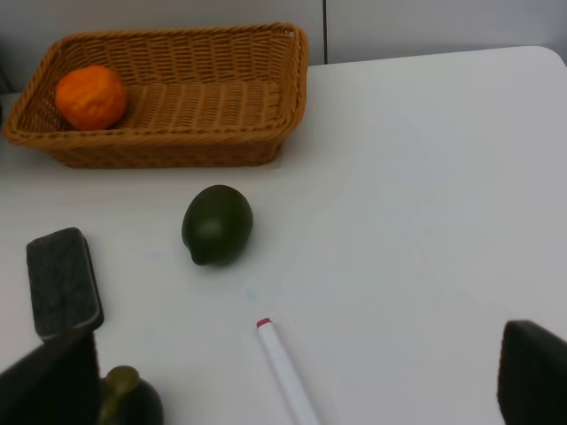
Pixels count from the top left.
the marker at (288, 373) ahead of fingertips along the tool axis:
21.3 centimetres
